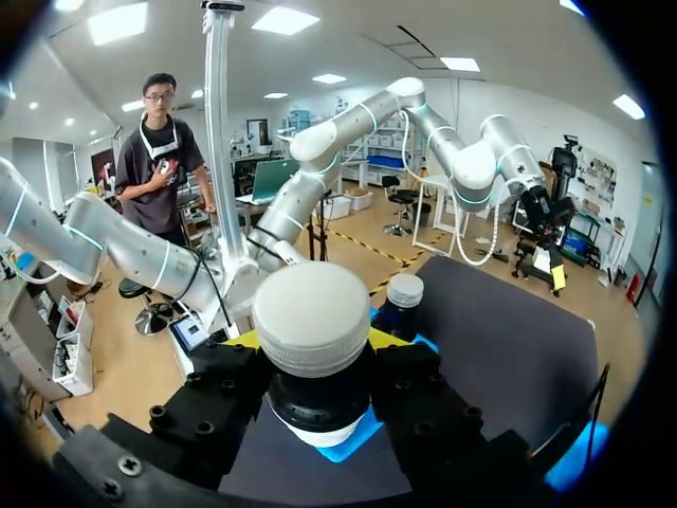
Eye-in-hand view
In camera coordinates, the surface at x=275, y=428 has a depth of 0.247 m.
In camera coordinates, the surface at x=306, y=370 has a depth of 0.068 m.
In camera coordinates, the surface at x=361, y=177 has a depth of 3.675 m.
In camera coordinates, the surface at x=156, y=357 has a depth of 1.091 m.
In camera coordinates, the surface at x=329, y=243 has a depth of 2.384 m.
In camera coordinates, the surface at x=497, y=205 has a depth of 0.359 m.
